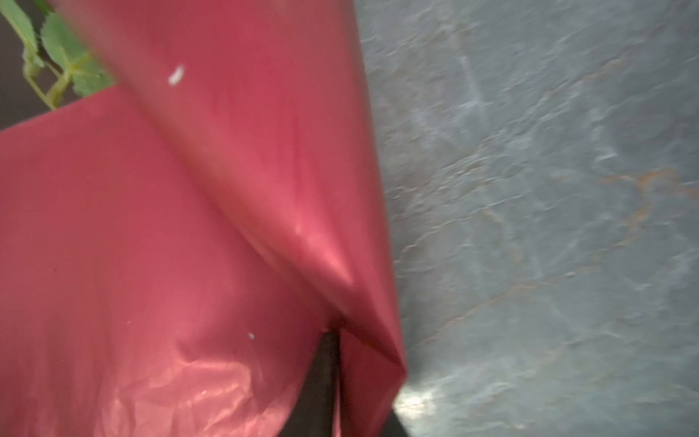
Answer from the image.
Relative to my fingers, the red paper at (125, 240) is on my left.
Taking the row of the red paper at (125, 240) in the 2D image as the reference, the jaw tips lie below it.
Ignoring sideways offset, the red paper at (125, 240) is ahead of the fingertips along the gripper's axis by 0.6 in.
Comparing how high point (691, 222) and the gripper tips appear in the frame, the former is higher.
